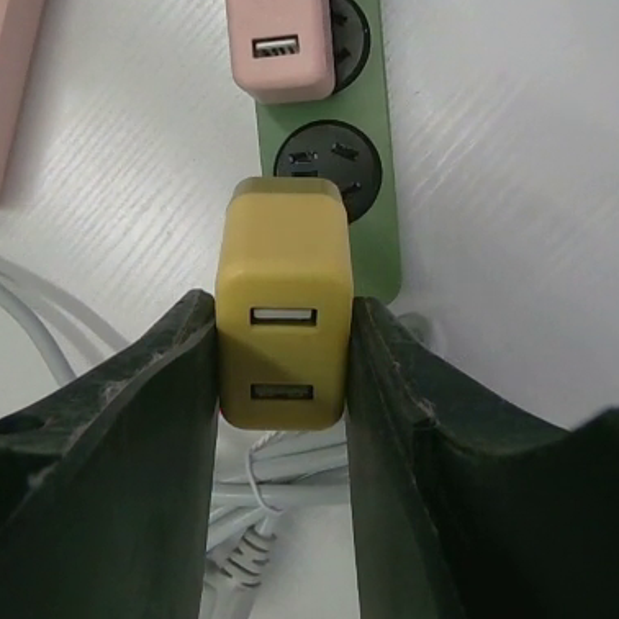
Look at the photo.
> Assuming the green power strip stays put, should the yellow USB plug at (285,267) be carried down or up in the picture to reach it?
up
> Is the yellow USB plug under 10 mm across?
No.
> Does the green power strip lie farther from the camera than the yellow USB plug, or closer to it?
farther
